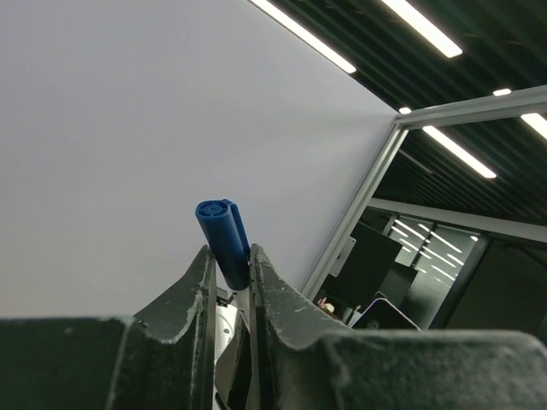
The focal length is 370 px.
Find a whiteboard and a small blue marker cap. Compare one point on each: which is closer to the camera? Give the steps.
Whiteboard: pixel (68, 115), depth ~ 70.8 cm
Small blue marker cap: pixel (217, 213), depth ~ 12.8 cm
Compare the depths: 12.8 < 70.8
Closer to the camera: small blue marker cap
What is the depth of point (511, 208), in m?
3.84
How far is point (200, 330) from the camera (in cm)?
9.9
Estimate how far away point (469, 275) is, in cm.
451.6
